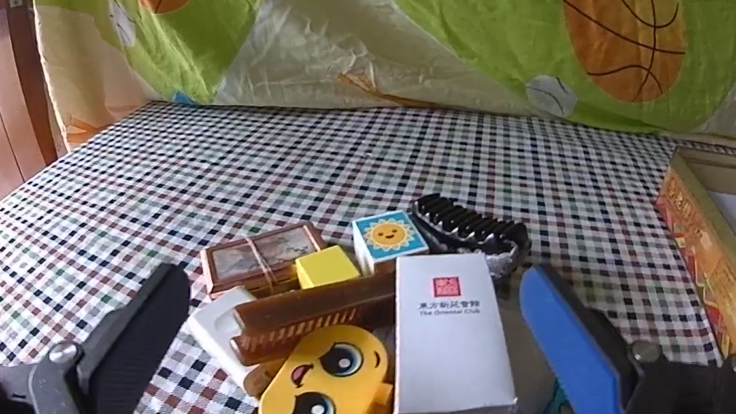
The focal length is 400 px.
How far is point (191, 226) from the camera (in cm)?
26.9
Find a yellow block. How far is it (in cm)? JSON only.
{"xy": [327, 269], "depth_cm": 19.5}
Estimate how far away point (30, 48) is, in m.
0.46
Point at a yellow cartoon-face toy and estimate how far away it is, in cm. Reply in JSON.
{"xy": [323, 396], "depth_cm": 12.8}
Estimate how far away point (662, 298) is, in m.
0.18
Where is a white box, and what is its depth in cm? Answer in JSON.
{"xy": [451, 350], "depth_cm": 12.4}
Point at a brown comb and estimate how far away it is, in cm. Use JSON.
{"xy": [314, 311], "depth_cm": 15.5}
